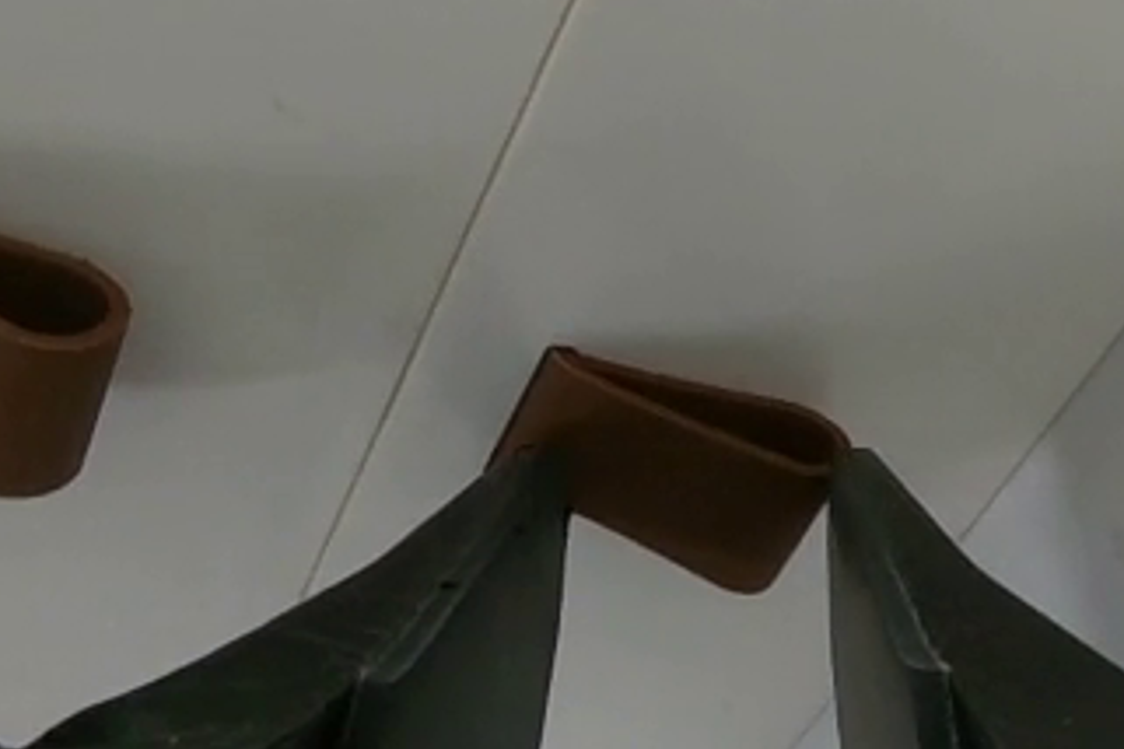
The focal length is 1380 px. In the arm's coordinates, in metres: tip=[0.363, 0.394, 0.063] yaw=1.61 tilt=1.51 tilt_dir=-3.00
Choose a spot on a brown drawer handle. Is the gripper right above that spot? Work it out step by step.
Brown drawer handle: pixel (688, 442)
Where the gripper would land: (691, 474)
Gap right in the picture ~ 0.003 m
Gap up in the picture ~ 0.002 m
Picture right, in the arm's axes = (cos(yaw), sin(yaw)) = (cos(1.61), sin(1.61)) = (-0.039, 0.999)
Picture up, in the arm's axes = (-sin(yaw), cos(yaw)) = (-0.999, -0.039)
Move = gap right * picture right + gap up * picture up = 0.003 * (-0.039, 0.999) + 0.002 * (-0.999, -0.039) = (-0.002, 0.003) m
Target = tip + move = (0.363, 0.394) + (-0.002, 0.003) = (0.361, 0.397) m
Distance to move = sqrt((-0.002)**2 + 0.003**2) = 0.004 m
Lined up (within 0.02 m)? 0.004 < 0.02, so yes
